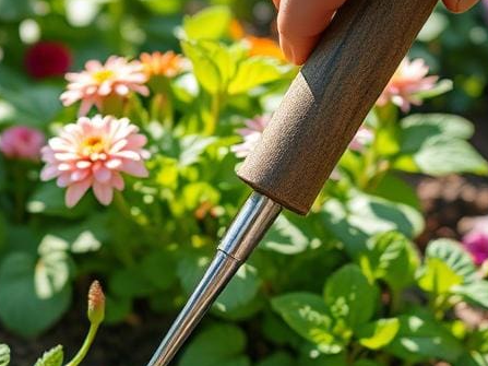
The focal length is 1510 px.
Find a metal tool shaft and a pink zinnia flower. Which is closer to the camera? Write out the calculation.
Metal tool shaft: pixel (201, 298), depth ≈ 69.1 cm
Pink zinnia flower: pixel (95, 157), depth ≈ 76.3 cm
Depths: 69.1 < 76.3
Closer to the camera: metal tool shaft
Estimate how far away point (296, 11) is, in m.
0.660
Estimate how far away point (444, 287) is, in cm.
83.1
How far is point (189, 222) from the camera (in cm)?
85.9
